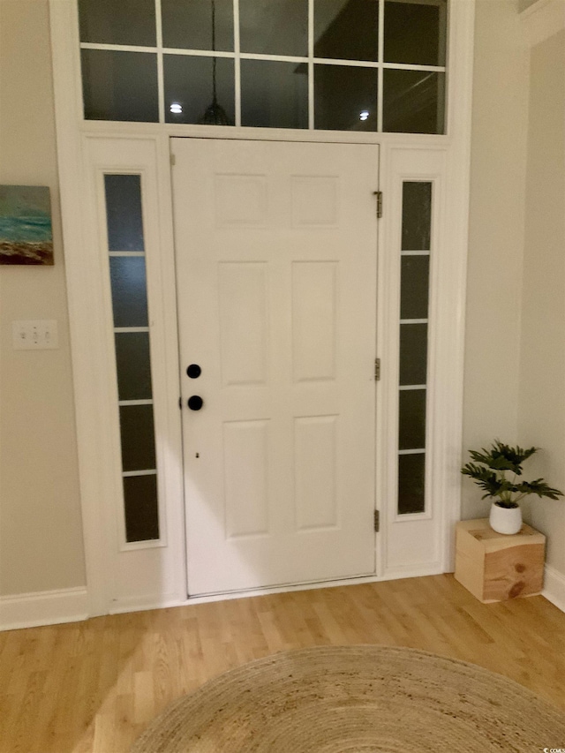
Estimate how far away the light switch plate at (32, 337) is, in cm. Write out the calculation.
Edge pixels: (12, 336), (58, 334)
Real span ≈ 18.2 cm
Span in pixels = √((58 - 12)² + (336 - 334)²) = 46 px
Focal length ≈ 630 px
Distance from the camera = focal length · real span / span in pixels = 630 · 18.2 / 46 = 249.3 cm
